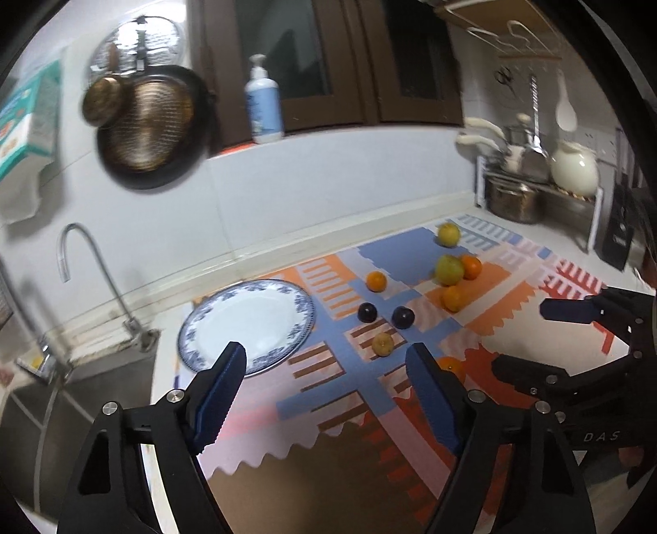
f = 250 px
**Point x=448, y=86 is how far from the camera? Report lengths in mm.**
539

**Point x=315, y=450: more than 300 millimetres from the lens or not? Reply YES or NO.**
NO

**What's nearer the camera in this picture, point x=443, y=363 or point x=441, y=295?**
point x=443, y=363

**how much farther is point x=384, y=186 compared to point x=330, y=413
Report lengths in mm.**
314

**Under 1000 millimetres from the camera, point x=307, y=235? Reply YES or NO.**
YES

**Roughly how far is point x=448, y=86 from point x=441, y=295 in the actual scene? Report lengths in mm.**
673

